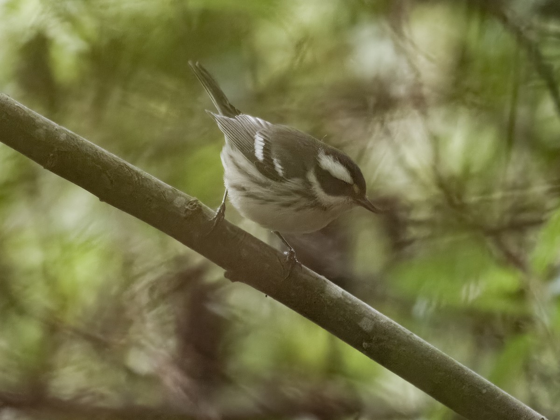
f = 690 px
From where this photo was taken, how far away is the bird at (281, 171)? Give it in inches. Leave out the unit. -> 12.0
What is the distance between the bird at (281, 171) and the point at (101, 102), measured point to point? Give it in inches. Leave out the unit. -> 4.3
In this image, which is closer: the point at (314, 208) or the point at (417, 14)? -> point at (314, 208)
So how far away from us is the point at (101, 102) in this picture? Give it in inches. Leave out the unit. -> 13.8
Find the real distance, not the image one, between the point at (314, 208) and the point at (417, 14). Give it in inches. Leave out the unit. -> 5.9
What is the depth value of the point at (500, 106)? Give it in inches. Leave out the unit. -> 14.1
